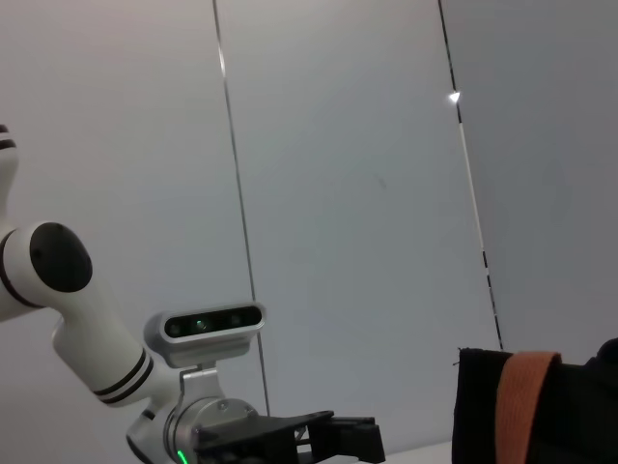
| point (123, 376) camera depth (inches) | 19.5 |
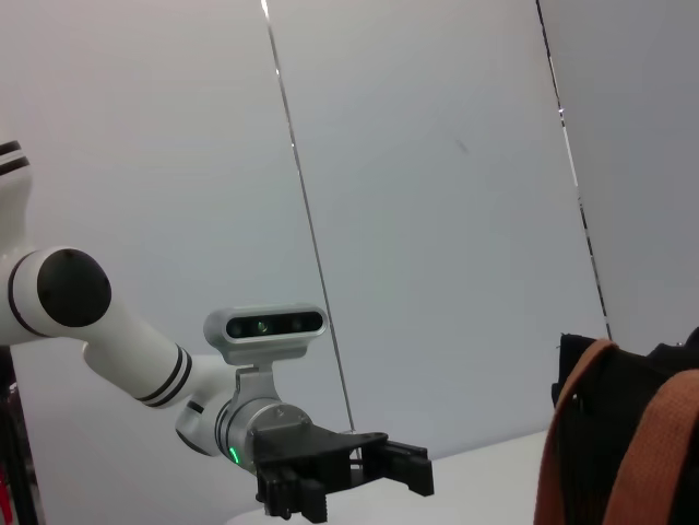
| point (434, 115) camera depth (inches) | 36.8 |
